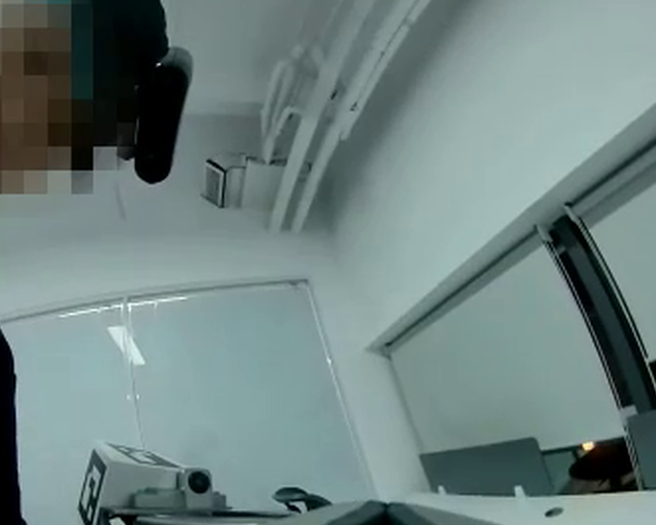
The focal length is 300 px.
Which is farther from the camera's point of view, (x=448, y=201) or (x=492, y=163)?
(x=448, y=201)

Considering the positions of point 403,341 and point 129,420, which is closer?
point 129,420

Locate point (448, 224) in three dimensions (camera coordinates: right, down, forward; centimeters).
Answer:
(54.4, -19.2, 133.6)

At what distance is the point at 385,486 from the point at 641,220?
73.86 inches

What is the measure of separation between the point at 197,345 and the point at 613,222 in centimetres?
209.1

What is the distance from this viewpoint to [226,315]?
186.2 cm

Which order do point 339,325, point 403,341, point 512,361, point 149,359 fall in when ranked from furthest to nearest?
point 339,325
point 403,341
point 149,359
point 512,361

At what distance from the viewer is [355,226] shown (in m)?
2.134

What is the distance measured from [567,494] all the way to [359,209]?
78.61 inches

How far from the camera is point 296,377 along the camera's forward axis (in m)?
1.749

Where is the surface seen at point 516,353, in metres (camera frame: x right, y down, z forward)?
(0.806, 0.358, 1.077)

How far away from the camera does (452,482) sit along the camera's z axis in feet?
3.697

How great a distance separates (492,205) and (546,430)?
3.201 feet

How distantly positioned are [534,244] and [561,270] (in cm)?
16.0

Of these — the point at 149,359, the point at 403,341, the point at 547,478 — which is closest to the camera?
the point at 547,478

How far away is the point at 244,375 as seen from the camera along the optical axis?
1672 millimetres

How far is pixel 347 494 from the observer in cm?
138.1

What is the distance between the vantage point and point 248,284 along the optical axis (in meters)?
2.028

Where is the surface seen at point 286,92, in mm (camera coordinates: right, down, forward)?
(-267, -1022, 1810)

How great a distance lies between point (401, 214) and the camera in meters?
1.675

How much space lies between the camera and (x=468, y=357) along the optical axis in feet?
4.344

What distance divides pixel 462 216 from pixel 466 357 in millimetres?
694

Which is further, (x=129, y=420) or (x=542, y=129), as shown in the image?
(x=129, y=420)
